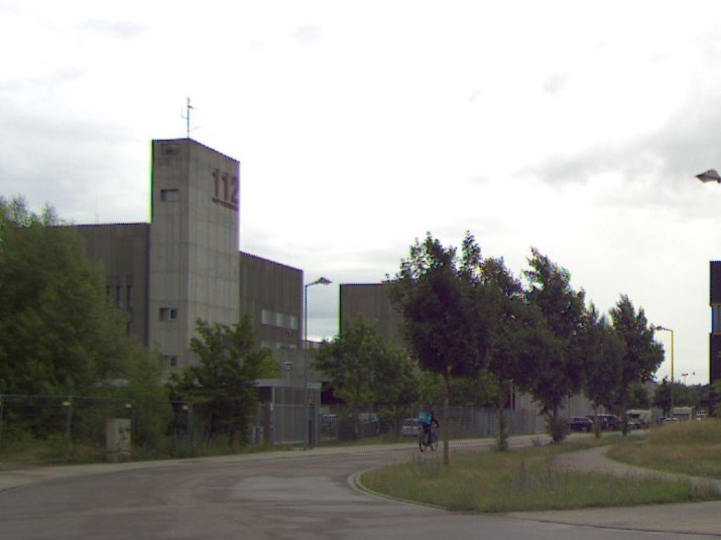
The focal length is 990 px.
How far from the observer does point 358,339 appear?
5398 cm

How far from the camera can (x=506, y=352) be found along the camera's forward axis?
3592 cm

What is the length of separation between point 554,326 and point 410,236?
19.5 m

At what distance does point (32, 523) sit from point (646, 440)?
27372 millimetres

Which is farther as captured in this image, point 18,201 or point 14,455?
point 18,201

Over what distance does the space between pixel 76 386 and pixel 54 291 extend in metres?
3.13

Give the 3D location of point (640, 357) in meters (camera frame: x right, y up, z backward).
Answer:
(18.71, -5.40, -64.75)

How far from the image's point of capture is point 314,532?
1269cm

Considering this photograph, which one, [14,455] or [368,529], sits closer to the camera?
[368,529]

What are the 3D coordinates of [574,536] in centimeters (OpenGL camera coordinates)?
(258, -313, -1178)

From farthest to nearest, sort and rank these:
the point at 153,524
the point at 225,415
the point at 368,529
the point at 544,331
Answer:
the point at 225,415 > the point at 544,331 > the point at 153,524 > the point at 368,529

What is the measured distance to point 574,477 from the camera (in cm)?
1873

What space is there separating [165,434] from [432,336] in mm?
14379

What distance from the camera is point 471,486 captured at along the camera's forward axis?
1765 cm

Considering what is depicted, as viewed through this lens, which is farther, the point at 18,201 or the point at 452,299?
the point at 18,201

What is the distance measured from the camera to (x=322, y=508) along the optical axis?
15680mm

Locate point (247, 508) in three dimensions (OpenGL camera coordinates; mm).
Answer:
(-1698, -3524, -15748)

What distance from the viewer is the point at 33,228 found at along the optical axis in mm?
37347

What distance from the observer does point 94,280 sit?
38.2m

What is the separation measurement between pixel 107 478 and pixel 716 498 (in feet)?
43.5

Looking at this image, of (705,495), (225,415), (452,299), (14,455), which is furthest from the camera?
(225,415)

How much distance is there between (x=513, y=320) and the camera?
3700 centimetres

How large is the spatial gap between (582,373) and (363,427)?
15317mm
